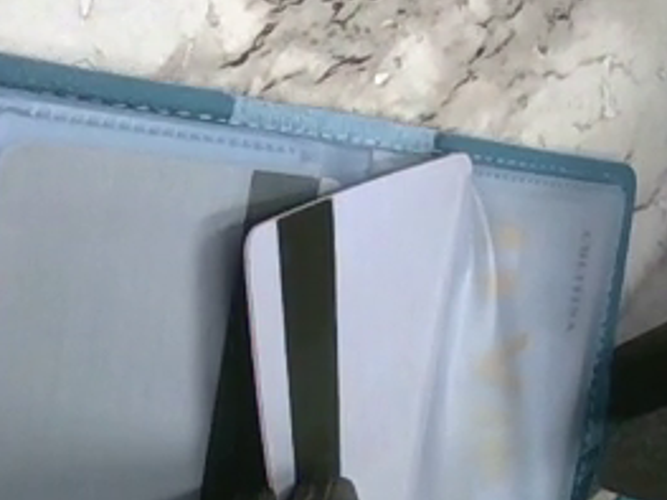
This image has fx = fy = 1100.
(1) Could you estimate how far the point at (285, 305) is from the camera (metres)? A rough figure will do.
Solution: 0.14
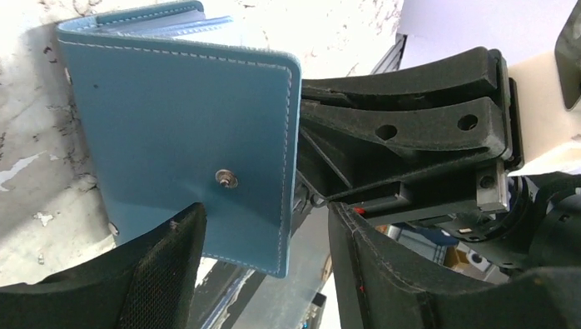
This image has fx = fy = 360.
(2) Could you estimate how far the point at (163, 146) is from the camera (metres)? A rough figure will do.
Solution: 0.13
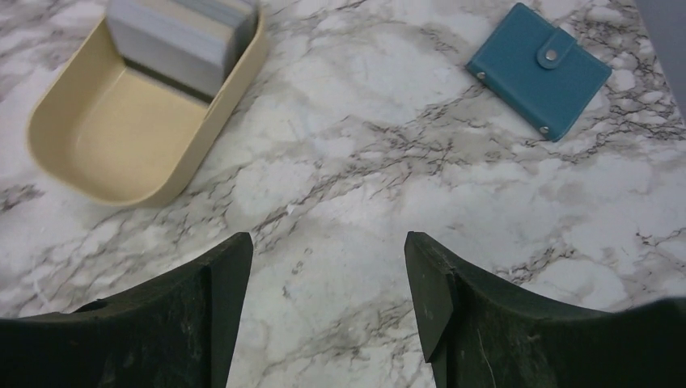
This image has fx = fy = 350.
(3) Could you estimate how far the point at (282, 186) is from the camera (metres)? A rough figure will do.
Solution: 0.28
